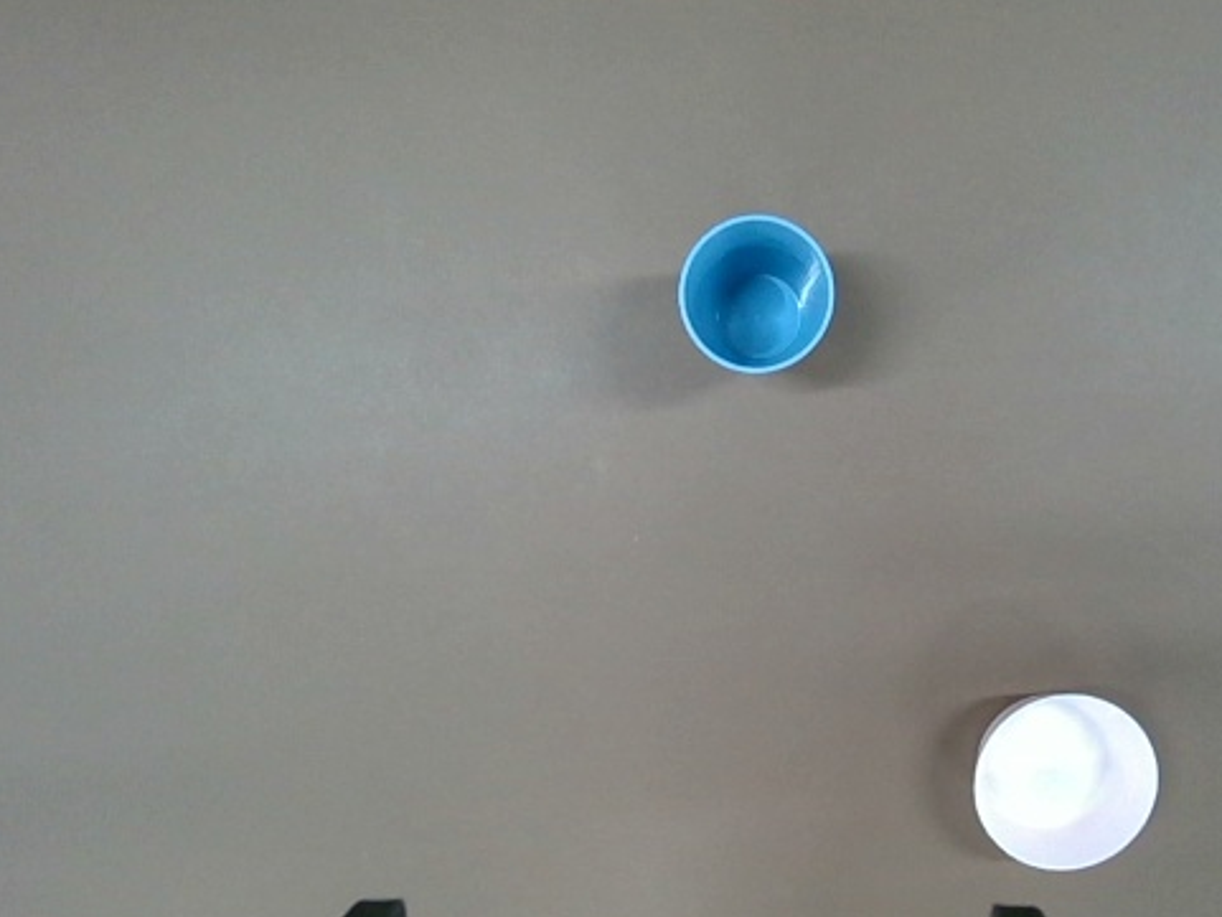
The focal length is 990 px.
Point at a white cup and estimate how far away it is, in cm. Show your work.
Location: (1065, 781)
Opposite edges: (974, 783), (1159, 783)
Apparent span = 1159 − 974 = 185 px
Actual span ≈ 12.1 cm
Distance from the camera = focal length × actual span ÷ apparent span = 990 × 12.1 ÷ 185 = 64.8 cm
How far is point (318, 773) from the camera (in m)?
0.68
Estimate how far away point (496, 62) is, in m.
0.60
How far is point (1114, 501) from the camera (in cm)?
64.6
